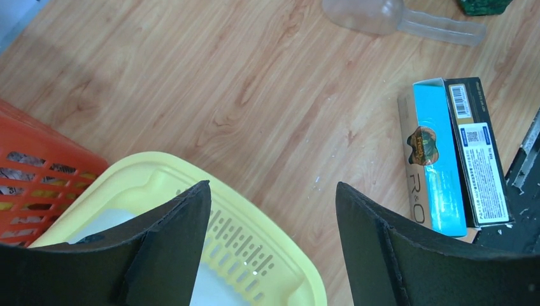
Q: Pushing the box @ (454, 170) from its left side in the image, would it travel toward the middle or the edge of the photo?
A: the edge
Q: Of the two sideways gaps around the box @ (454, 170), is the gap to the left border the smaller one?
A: no
